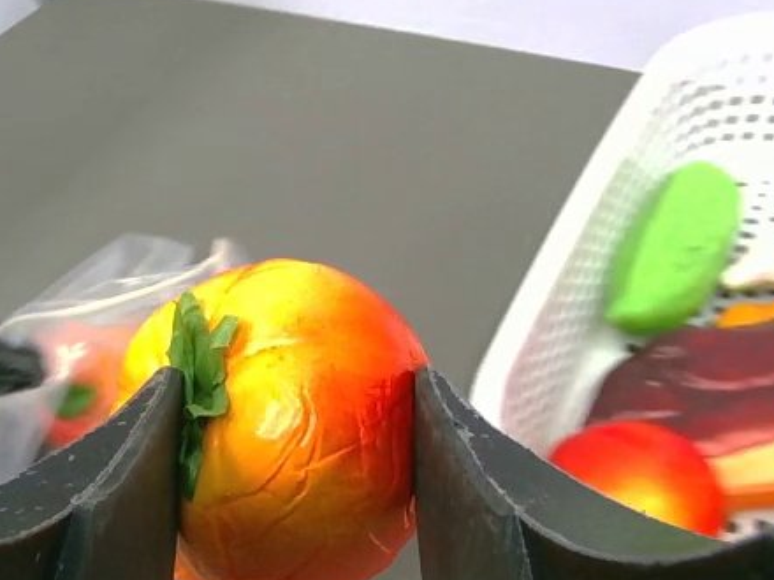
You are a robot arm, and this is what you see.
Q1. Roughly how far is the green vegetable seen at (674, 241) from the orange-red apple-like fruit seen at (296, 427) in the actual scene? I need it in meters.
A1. 0.281m

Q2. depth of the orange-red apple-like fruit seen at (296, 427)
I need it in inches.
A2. 4.8in

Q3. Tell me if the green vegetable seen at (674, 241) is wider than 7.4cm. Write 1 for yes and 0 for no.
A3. 0

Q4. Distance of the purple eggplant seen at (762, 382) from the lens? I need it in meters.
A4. 0.271m

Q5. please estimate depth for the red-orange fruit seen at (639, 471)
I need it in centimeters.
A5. 23.1cm

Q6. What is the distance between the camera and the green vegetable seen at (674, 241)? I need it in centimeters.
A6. 33.5cm

